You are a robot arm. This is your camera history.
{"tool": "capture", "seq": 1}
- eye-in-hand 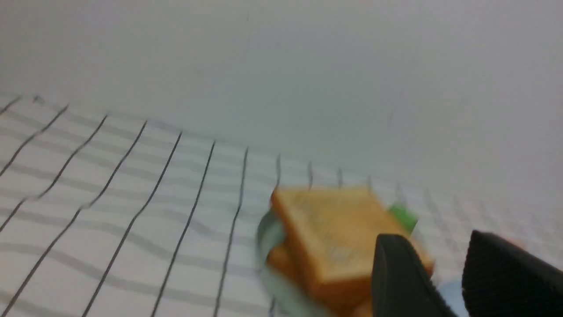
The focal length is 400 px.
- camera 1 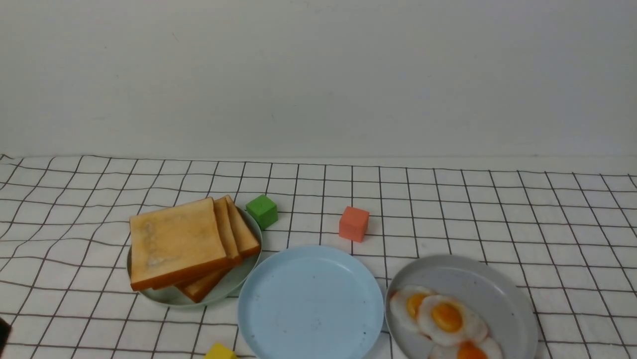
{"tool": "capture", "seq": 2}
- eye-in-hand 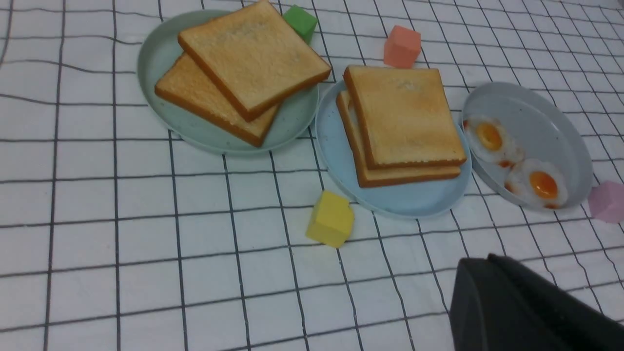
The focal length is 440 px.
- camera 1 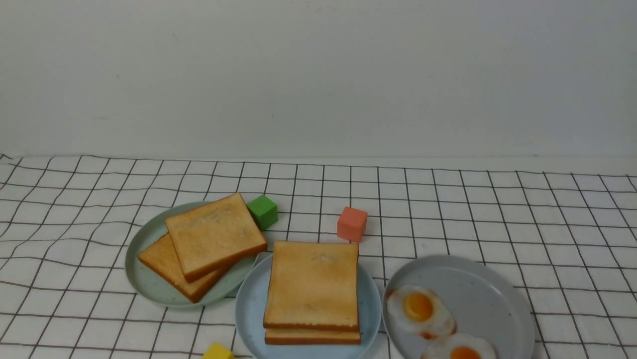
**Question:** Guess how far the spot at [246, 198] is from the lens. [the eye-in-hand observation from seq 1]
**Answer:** It's about 51.0 centimetres away.

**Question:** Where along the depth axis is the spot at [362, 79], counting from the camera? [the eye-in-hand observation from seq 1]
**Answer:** Somewhere near 55.3 centimetres.

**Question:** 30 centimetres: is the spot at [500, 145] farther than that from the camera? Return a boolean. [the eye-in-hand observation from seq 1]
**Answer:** True

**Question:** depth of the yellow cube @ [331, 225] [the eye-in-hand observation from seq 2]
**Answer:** The yellow cube @ [331, 225] sits about 39.3 centimetres away.

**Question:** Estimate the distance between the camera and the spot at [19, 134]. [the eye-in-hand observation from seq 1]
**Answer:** That's 47.8 centimetres.

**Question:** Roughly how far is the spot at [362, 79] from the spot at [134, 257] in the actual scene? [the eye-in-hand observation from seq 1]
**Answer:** It's about 36.9 centimetres.

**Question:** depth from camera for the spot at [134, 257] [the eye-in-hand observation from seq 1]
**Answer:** 37.4 centimetres.

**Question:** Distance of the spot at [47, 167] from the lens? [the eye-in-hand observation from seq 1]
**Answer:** I'd say 44.7 centimetres.

